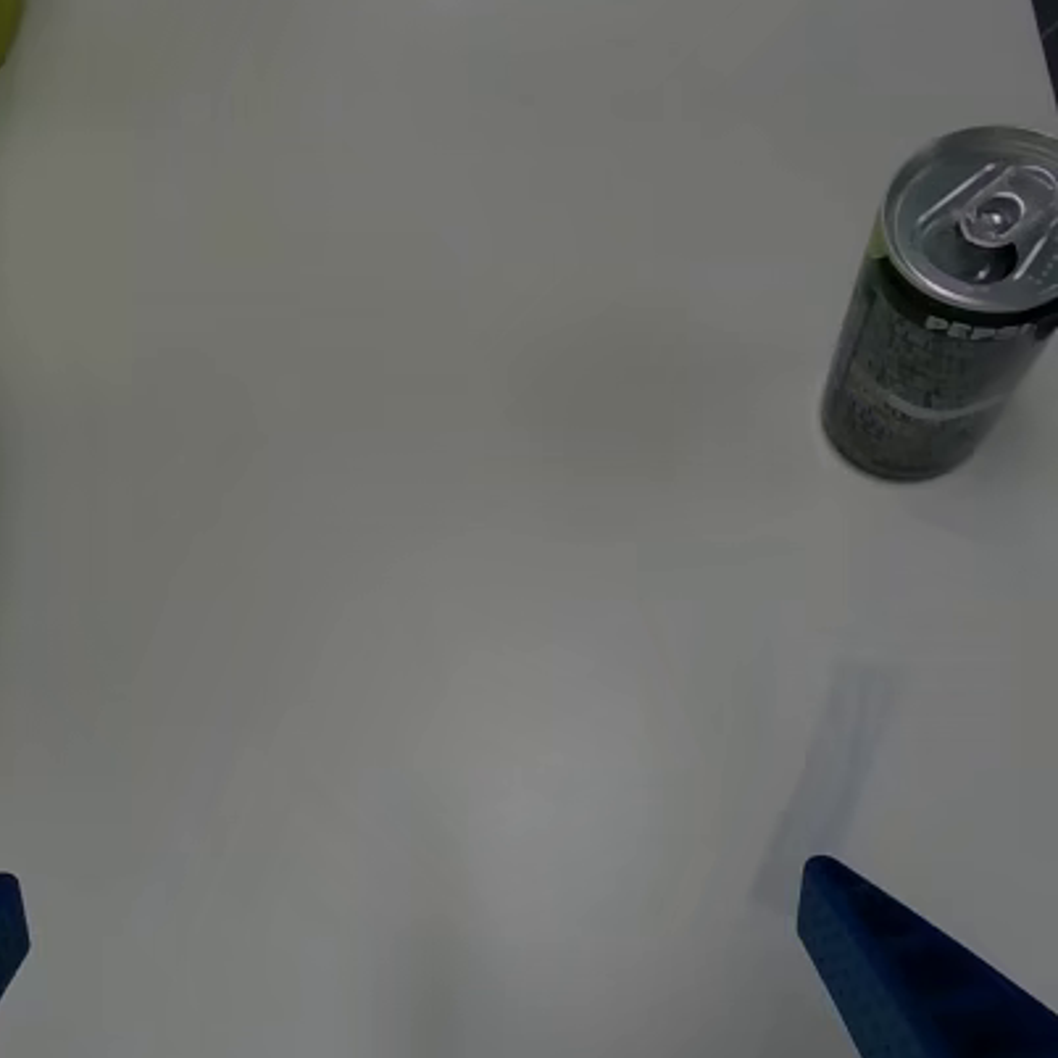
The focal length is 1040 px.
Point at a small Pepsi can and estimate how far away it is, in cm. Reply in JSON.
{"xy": [943, 306], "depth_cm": 24.9}
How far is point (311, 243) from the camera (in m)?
0.415
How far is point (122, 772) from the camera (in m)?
0.362
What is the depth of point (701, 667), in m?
0.331
